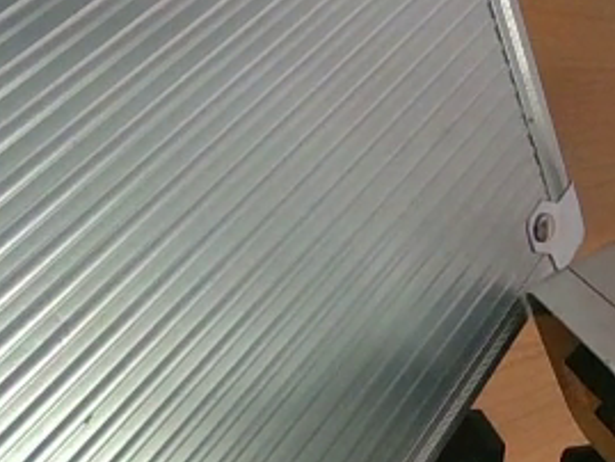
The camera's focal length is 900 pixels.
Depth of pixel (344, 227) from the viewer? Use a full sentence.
The estimated depth of pixel (344, 227) from the camera is 14.1 cm.
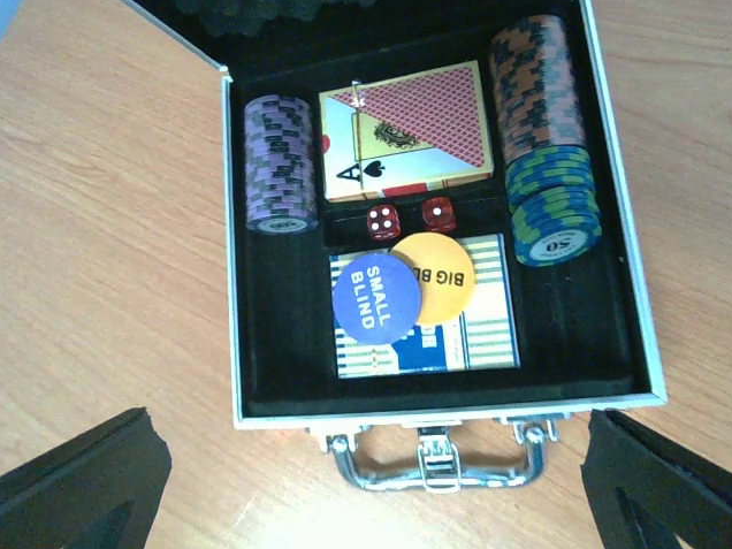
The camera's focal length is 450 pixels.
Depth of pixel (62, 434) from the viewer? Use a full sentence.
The estimated depth of pixel (62, 434) from the camera is 29.9 cm.
